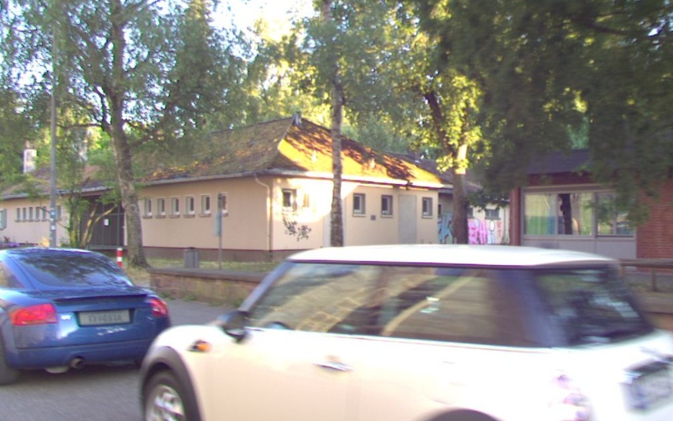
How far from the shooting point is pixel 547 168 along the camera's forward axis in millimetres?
10075

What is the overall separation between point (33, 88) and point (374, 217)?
13332 millimetres

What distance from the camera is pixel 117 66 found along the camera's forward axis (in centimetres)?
1776

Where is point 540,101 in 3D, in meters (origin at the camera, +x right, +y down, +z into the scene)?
(2.72, -1.41, 8.67)

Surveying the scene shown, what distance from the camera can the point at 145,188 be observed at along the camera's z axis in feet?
98.0

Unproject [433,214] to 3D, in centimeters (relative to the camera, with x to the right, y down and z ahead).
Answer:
(441, 16, 2987)

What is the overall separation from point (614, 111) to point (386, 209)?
55.5 ft

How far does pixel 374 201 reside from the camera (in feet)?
90.2

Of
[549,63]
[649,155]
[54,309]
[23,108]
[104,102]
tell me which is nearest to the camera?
[54,309]

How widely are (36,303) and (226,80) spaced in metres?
12.1

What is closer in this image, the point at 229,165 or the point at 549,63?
the point at 549,63

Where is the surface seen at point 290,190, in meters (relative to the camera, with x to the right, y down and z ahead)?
(-1.63, -0.73, 24.70)

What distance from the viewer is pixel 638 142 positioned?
549 inches

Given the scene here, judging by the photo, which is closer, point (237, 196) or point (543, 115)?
point (543, 115)

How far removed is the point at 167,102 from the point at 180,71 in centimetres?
241

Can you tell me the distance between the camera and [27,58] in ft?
62.1

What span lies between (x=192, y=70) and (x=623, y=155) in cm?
1005

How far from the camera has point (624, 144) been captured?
12.0m

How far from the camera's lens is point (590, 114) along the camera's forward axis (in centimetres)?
1292

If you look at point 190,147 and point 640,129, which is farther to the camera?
point 190,147

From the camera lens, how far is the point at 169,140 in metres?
19.3

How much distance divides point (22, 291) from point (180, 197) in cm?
2227

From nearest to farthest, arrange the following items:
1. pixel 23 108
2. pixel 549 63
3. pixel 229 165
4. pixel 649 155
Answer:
1. pixel 549 63
2. pixel 649 155
3. pixel 23 108
4. pixel 229 165
